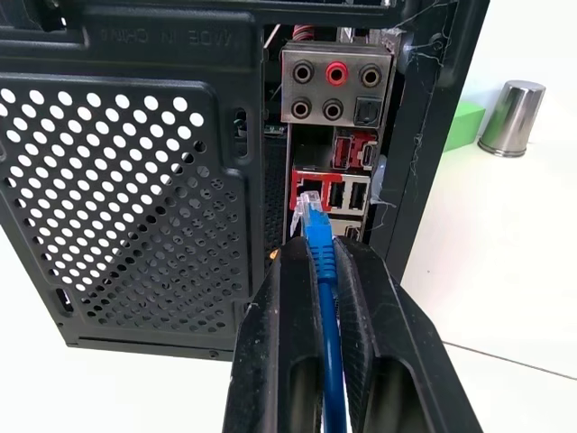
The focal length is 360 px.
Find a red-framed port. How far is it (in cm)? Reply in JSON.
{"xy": [303, 184], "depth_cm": 14.3}
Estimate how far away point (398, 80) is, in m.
0.119
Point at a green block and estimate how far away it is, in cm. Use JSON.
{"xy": [464, 123], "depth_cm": 45.6}
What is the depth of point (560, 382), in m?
0.216
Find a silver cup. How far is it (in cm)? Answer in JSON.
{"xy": [512, 117], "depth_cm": 43.6}
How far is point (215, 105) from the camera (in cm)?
12.3
